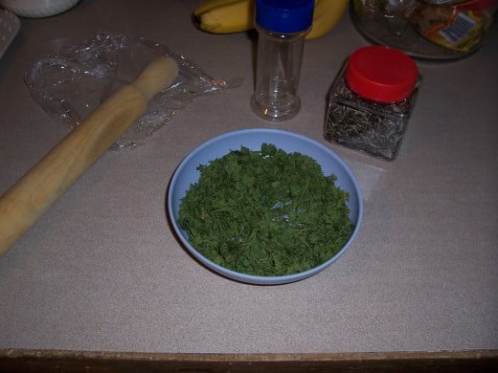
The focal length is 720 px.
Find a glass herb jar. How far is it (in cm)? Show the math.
Position in the image: (373, 101)
Edge pixels: (356, 149), (391, 48)
Size in pixels = sqrt((391 - 356)^2 + (149 - 48)^2) = 107 px
Physical size ≈ 8.5 cm
Distance = focal length * physical size / size in pixels = 720 * 8.5 / 107 = 57.2 cm
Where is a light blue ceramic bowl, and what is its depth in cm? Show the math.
Position in the image: (256, 143)
Edge pixels: (169, 187), (357, 187)
Size in pixels = 357 - 169 = 188 px
Physical size ≈ 15.0 cm
Distance = focal length * physical size / size in pixels = 720 * 15.0 / 188 = 57.4 cm
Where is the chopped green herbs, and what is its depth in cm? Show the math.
Position in the image: (266, 212)
Edge pixels: (180, 205), (352, 224)
Size in pixels = sqrt((352 - 180)^2 + (224 - 205)^2) = 173 px
Physical size ≈ 13.0 cm
Distance = focal length * physical size / size in pixels = 720 * 13.0 / 173 = 54.1 cm
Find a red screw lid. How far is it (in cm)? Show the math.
Position in the image: (381, 74)
Edge pixels: (347, 68), (416, 79)
Size in pixels = sqrt((416 - 347)^2 + (79 - 68)^2) = 70 px
Physical size ≈ 5.4 cm
Distance = focal length * physical size / size in pixels = 720 * 5.4 / 70 = 55.5 cm
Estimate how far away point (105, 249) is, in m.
0.549
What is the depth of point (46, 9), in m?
0.737
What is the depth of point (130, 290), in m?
0.526
